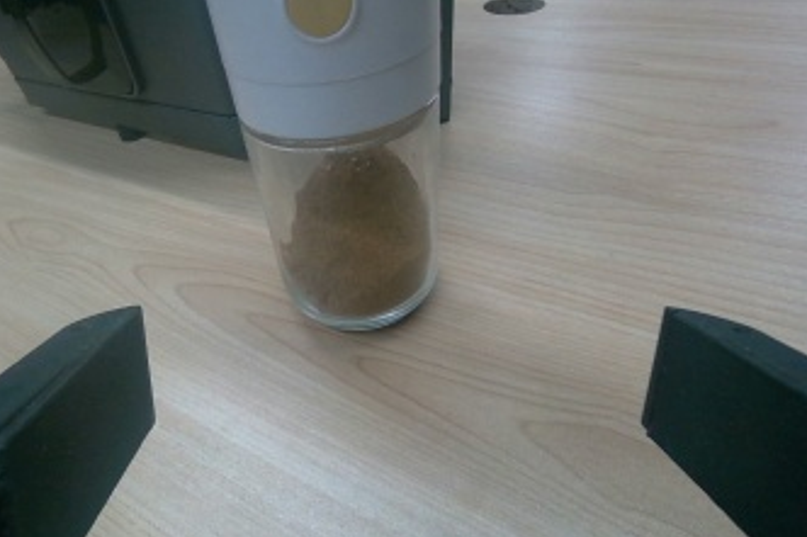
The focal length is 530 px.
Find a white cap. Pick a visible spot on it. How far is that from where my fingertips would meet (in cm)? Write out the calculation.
Where the fingertips would meet: at (390, 320), depth ~ 11.2 cm
White cap: at (329, 59), depth ~ 11.5 cm
Forward = object depth - fingertip depth = 11.5 - 11.2 = 0.3 cm
Right of the fingertips ~ -1.3 cm
Down from the fingertips ~ -5.6 cm
Straight-line distance = sqrt(forward**2 + right**2 + down**2) = sqrt(0.3**2 + (-1.3)**2 + (-5.6)**2) = 5.8 cm
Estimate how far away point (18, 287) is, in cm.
22.9
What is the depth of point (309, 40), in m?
0.112
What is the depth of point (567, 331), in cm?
17.4
